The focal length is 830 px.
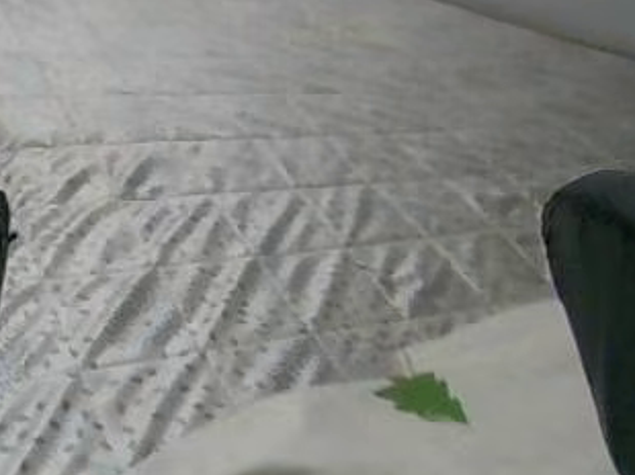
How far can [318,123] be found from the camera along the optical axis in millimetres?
971

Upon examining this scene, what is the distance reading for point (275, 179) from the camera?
0.855 meters

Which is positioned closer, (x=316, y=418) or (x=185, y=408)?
(x=316, y=418)

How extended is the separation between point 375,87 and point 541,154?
220mm

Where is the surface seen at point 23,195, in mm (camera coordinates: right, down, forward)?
(-261, -36, 725)

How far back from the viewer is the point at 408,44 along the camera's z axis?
48.71 inches

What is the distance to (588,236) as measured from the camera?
99 mm

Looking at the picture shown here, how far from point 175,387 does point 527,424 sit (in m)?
0.258

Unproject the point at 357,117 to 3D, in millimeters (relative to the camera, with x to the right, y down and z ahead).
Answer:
(47, -144, 1009)

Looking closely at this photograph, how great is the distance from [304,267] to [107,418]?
0.810ft

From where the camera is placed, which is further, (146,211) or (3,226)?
(146,211)

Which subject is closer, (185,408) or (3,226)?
(3,226)

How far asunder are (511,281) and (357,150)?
22.8cm

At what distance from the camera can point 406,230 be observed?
84.4cm

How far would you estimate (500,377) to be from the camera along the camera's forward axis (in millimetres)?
488

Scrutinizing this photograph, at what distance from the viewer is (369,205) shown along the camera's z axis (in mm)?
863

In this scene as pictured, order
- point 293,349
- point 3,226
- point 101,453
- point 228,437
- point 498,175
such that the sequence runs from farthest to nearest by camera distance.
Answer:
point 498,175
point 293,349
point 101,453
point 228,437
point 3,226

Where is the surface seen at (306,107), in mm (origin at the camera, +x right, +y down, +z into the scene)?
(-14, -155, 996)

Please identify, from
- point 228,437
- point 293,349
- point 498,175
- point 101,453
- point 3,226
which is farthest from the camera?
point 498,175

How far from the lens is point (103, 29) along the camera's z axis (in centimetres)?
102.8

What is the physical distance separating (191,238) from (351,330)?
16.1cm

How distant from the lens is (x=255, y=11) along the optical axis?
119.2 centimetres

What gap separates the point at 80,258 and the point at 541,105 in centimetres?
72.8
